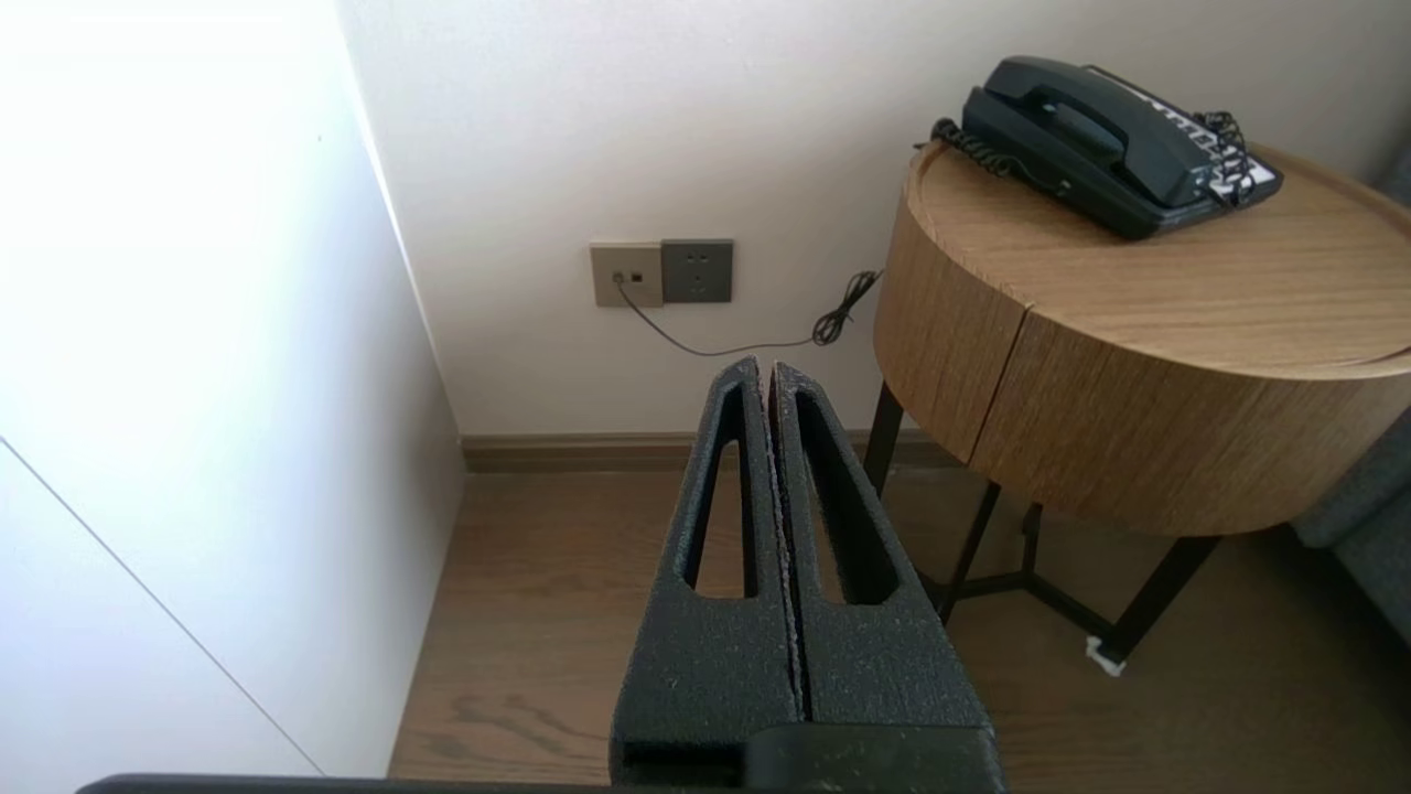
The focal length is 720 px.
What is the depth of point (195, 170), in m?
0.518
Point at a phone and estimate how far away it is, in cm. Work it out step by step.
Pixel: (1149, 167)
Opposite edges: (967, 101), (1255, 203)
Size in the image = sqrt((1255 - 967)**2 + (203 - 101)**2) = 306 px
Physical size ~ 23.0 cm
Distance from the camera = focal length * physical size / size in the image = 720 * 23.0 / 306 = 54.1 cm
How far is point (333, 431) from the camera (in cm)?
73.1
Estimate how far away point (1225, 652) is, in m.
1.010
